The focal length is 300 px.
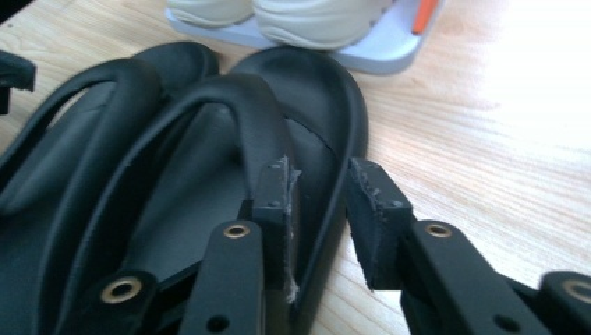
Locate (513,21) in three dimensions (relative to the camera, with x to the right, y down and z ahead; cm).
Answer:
(15.3, -10.2, 21.0)

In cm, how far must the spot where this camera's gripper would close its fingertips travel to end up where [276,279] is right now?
4.3

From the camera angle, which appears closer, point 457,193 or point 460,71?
point 457,193

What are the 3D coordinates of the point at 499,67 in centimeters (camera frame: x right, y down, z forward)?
(13.2, -6.4, 19.3)

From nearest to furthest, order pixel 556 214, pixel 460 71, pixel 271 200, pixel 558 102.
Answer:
pixel 271 200 < pixel 556 214 < pixel 558 102 < pixel 460 71

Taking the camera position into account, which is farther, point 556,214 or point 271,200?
point 556,214

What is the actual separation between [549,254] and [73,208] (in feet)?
0.752

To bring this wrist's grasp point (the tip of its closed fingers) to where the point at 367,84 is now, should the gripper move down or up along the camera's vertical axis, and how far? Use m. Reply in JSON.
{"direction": "up", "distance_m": 0.063}

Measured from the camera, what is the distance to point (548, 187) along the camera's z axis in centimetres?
15.0

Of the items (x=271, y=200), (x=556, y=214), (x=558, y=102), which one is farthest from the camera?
(x=558, y=102)

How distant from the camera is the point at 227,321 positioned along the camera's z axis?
48mm

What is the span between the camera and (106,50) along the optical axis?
30.4 cm

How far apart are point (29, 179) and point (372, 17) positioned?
259mm

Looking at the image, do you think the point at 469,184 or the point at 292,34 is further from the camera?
the point at 292,34

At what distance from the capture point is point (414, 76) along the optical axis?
20.4cm

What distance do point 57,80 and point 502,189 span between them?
380 millimetres

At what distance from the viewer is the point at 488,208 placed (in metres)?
0.151

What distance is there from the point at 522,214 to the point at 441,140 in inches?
2.16

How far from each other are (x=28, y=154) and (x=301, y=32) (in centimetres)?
21.0

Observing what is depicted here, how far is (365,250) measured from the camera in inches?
3.26

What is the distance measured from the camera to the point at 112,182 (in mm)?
161

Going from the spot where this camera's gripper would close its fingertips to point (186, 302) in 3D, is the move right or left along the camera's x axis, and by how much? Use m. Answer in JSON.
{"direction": "left", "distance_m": 0.032}

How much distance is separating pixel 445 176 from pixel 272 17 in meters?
0.146

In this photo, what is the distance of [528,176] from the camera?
0.155 metres

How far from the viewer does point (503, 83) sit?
18.6 centimetres

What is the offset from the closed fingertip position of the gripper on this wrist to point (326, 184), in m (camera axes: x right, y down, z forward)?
(0.008, 0.003, 0.050)

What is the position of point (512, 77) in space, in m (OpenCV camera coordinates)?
(0.136, -0.056, 0.187)
